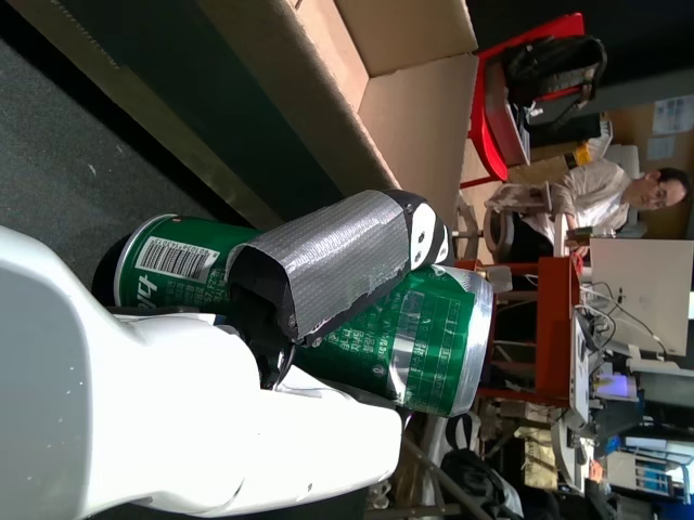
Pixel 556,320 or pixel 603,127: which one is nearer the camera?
Pixel 556,320

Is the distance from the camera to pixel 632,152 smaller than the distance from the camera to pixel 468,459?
Nope

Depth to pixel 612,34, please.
Approximately 2.61 metres

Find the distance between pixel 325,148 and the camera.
Approximately 0.16 metres

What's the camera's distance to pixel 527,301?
Approximately 1.63 metres

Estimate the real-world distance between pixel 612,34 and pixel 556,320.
Approximately 2.36 metres

